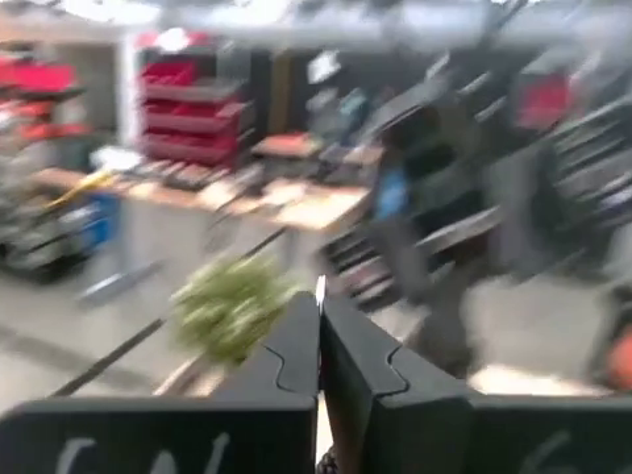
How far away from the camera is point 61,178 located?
2304mm

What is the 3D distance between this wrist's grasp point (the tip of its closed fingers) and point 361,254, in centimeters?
16.9

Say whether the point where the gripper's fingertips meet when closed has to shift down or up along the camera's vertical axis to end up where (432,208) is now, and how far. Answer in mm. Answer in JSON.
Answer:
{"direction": "up", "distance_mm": 37}

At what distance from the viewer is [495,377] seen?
765 millimetres

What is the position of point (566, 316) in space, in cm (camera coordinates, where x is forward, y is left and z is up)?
(297.2, -166.6, -53.3)

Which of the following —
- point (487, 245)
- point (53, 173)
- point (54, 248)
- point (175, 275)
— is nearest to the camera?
point (487, 245)

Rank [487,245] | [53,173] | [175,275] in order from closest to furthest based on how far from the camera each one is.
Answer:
[487,245], [53,173], [175,275]

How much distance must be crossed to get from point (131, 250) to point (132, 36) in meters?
3.238

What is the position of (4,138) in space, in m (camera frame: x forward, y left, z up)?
(2.382, 1.859, 0.587)

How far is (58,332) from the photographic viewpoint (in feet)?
7.192

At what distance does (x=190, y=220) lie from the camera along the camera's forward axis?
433.6 centimetres

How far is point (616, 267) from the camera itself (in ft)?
11.323

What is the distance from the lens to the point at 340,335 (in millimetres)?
81

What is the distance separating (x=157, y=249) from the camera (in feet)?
11.462

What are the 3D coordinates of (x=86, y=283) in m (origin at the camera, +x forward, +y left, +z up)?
(2.757, 1.559, -0.317)

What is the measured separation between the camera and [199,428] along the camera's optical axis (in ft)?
0.110

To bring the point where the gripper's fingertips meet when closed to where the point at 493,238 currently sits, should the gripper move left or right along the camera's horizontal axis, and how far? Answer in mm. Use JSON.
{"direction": "right", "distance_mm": 103}

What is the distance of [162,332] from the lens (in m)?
2.336

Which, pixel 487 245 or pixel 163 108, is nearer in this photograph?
pixel 487 245

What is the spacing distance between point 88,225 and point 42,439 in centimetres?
349.8

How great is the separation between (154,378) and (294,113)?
351.0cm

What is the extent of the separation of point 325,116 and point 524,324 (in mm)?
2947

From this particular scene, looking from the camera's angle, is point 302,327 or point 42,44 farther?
point 42,44

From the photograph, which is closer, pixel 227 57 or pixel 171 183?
pixel 171 183

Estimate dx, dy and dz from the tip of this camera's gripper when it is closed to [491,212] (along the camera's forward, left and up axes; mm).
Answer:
(145, -100, 34)

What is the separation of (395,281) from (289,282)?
1.252ft
